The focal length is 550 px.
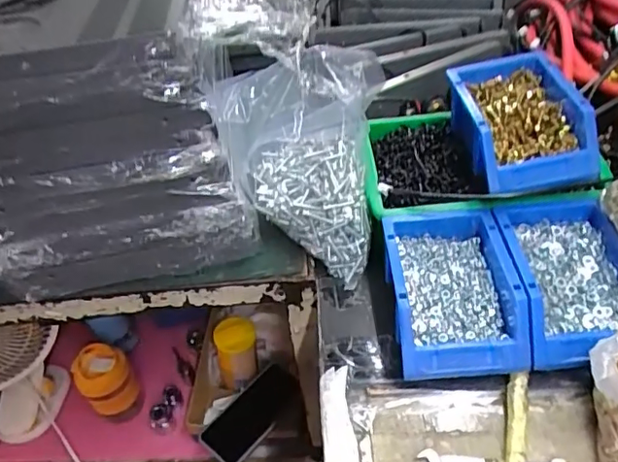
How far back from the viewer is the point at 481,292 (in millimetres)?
499

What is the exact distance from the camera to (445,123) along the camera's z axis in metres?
0.656

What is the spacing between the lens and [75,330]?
1008mm

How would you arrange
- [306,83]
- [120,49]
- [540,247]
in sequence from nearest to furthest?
[120,49], [540,247], [306,83]

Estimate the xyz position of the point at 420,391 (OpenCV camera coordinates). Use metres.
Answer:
(0.097, 0.141, 0.481)

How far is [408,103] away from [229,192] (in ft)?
0.997

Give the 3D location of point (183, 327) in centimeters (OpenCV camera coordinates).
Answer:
(-23.1, 17.8, 101.0)

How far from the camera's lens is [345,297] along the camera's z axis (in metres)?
0.578

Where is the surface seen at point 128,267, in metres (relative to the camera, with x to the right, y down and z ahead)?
(-0.189, 0.038, 0.577)

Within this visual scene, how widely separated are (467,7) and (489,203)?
0.474 meters

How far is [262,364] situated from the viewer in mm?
946

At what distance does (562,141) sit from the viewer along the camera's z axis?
1.731 feet

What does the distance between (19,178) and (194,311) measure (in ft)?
1.857

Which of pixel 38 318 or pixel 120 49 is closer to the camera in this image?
pixel 120 49

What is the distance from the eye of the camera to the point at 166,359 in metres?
0.965

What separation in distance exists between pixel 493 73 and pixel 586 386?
33.3 cm

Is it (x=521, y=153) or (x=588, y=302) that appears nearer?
(x=588, y=302)

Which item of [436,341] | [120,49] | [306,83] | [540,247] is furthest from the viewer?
[306,83]

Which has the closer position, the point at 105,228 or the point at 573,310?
the point at 573,310

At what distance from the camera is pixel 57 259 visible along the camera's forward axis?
21.75 inches

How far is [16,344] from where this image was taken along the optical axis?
2.640 feet

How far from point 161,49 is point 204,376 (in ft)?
2.142

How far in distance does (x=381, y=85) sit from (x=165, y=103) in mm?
328
